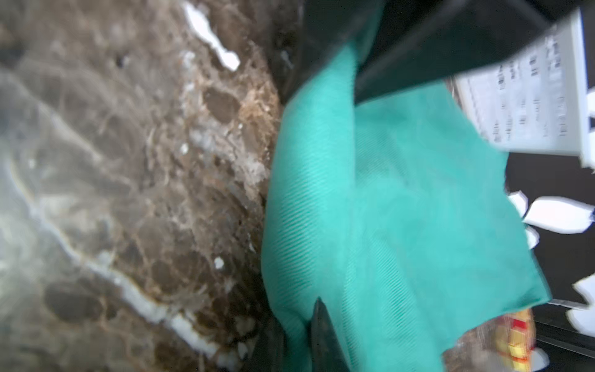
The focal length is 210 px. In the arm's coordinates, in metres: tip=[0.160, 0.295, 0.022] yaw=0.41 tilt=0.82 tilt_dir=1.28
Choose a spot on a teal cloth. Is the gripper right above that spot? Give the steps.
Teal cloth: pixel (395, 229)
Spot straight below the gripper: (281, 299)
Error right in the picture ≈ 0.076 m
Error up in the picture ≈ 0.031 m
Picture right, in the arm's axes = (cos(yaw), sin(yaw)) = (cos(0.41), sin(0.41)) = (0.917, 0.399)
Picture up, in the arm's axes = (-sin(yaw), cos(yaw)) = (-0.399, 0.917)
Move = error right * picture right + error up * picture up = 0.076 * (0.917, 0.399) + 0.031 * (-0.399, 0.917) = (0.057, 0.059) m
Target = tip + move = (0.160, 0.295) + (0.057, 0.059) = (0.217, 0.354) m
Length of the move = sqrt(0.057^2 + 0.059^2) = 0.082 m
Lined up (within 0.02 m)? 0.082 >= 0.02, so no
